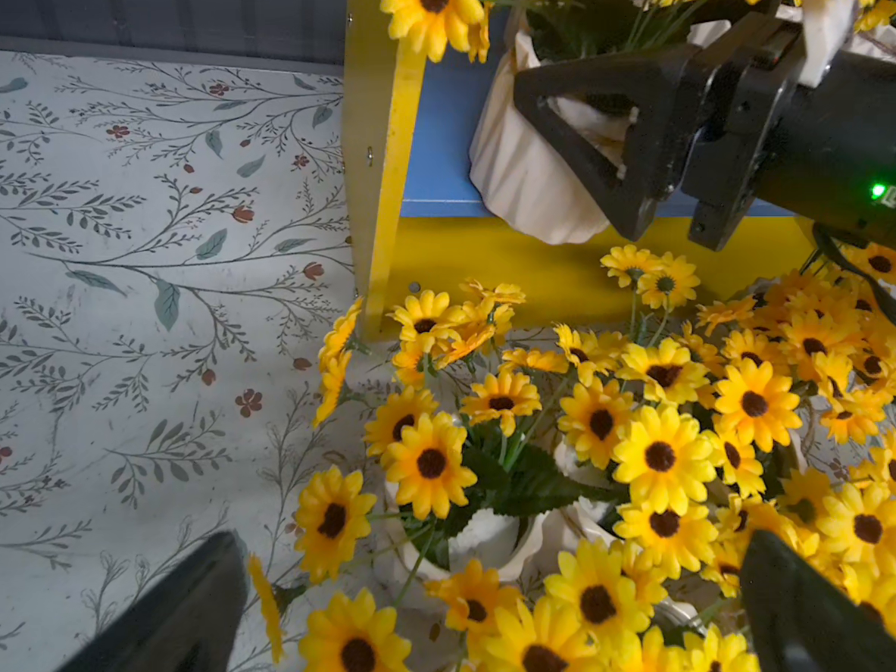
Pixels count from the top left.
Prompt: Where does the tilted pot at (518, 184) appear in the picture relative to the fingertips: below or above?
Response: above

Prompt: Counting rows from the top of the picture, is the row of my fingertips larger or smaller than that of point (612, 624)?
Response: smaller

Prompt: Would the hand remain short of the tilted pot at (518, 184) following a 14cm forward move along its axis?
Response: yes

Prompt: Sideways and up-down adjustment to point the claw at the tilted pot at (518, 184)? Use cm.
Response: 1.5cm to the right, 0.6cm up

